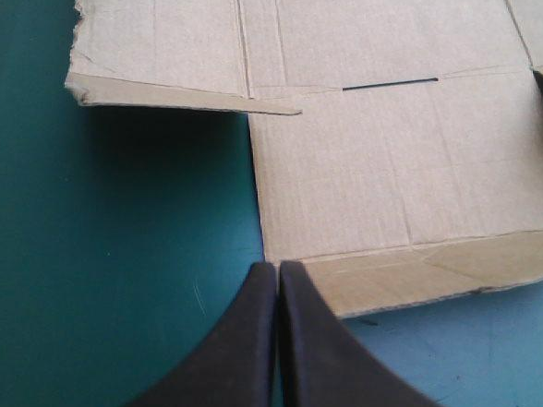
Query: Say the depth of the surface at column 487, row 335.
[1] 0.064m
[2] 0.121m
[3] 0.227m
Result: 3
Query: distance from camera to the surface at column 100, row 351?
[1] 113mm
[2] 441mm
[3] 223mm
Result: 3
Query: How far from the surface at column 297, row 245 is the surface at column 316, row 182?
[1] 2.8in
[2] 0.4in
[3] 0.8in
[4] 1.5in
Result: 4
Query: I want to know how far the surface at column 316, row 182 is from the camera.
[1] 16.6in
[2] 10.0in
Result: 2
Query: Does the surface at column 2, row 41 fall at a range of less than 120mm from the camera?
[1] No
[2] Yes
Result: 1
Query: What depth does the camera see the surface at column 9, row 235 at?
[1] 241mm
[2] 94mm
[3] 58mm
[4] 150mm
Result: 1
